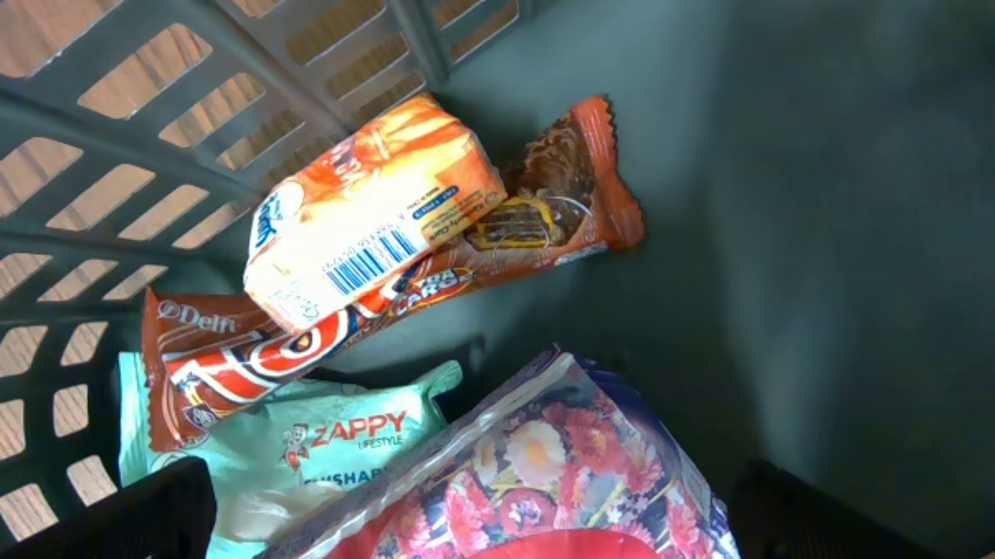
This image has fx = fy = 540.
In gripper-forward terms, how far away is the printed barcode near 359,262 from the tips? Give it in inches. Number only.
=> 2.7
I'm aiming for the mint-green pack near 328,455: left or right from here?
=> left
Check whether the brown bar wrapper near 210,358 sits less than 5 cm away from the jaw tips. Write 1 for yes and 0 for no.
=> 0
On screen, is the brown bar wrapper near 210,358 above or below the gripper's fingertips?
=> above
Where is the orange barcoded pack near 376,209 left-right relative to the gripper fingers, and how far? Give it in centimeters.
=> left by 2.5
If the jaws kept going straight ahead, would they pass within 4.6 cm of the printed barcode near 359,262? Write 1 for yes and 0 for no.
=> 1
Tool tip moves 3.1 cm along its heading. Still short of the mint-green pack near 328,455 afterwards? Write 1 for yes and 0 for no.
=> 1
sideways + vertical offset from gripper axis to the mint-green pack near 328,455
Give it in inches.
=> left by 1.7 and down by 1.9
